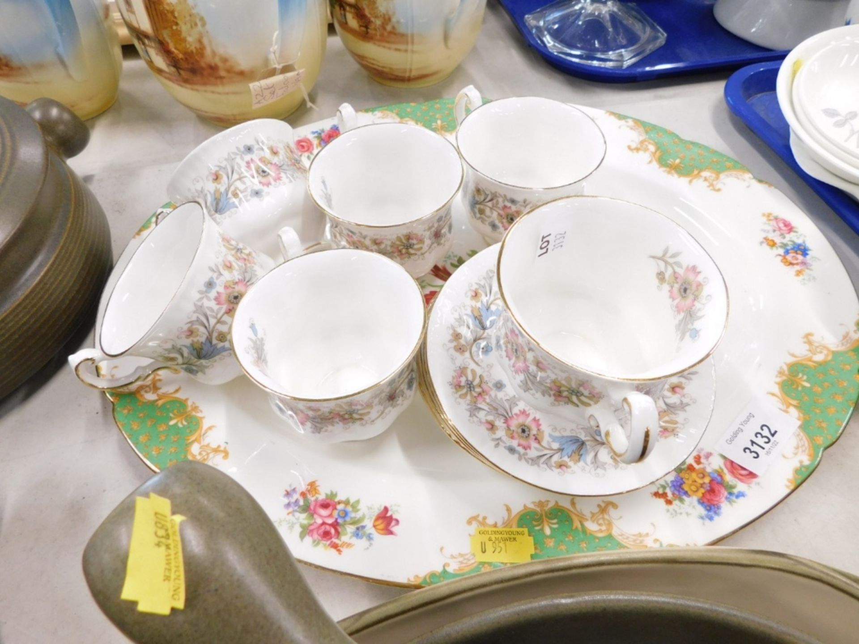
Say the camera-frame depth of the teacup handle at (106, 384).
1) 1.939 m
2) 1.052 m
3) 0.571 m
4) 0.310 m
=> 4
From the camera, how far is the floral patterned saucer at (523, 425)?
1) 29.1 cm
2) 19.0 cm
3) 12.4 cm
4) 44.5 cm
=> 1
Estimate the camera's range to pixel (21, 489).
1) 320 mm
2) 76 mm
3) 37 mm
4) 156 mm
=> 1
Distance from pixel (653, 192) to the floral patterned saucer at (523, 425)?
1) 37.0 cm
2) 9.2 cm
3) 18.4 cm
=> 3
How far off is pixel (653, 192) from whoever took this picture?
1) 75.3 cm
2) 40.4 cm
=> 2
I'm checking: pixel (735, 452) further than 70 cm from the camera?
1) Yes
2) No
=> 2
